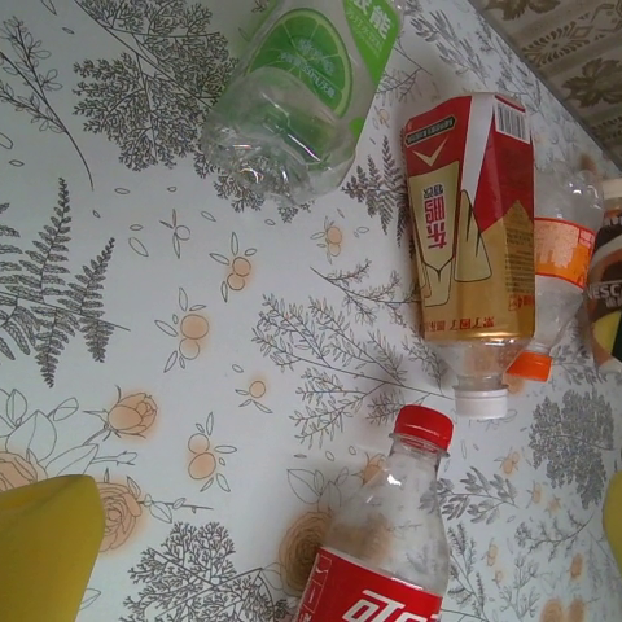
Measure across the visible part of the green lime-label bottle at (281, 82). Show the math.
True span ~ 5.9 cm
Edge pixels: (235, 66), (366, 112)
Apparent span = sqrt((366 - 235)**2 + (112 - 66)**2) = 139 px
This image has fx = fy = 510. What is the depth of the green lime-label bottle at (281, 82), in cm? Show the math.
Distance = focal length * true span / apparent span = 510 * 5.9 / 139 = 21.6 cm
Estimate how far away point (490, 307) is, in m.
0.271
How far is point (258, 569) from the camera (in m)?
0.235
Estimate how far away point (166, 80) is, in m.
0.223
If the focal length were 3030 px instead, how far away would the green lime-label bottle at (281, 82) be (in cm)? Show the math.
Distance = focal length * true span / apparent span = 3030 * 5.9 / 139 = 128.6 cm
